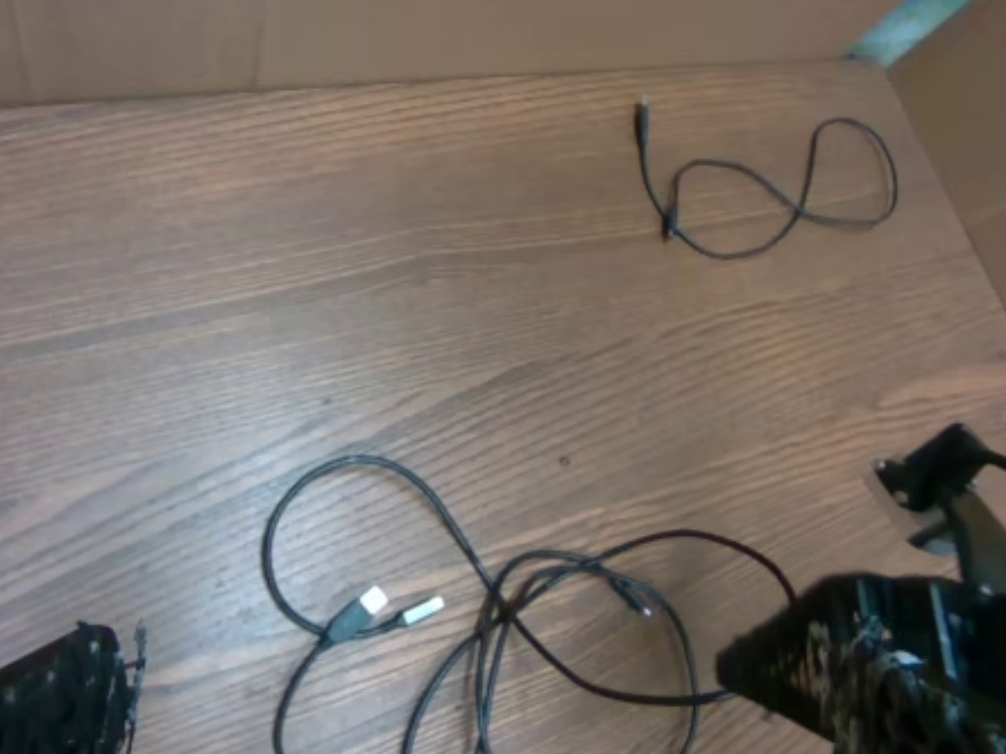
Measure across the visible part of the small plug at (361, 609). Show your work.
Real size ≈ 4.5 cm
Opposite edges: (329, 641), (382, 589)
Size in pixels = sqrt((382 - 329)^2 + (641 - 589)^2) = 74 px
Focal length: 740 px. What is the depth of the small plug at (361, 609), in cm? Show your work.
Distance from the camera = focal length * real size / size in pixels = 740 * 4.5 / 74 = 45.0 cm
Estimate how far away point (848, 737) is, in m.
0.095
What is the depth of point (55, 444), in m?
0.430
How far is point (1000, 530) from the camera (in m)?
0.318
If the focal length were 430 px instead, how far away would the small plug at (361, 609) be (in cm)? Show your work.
Distance from the camera = focal length * real size / size in pixels = 430 * 4.5 / 74 = 26.1 cm
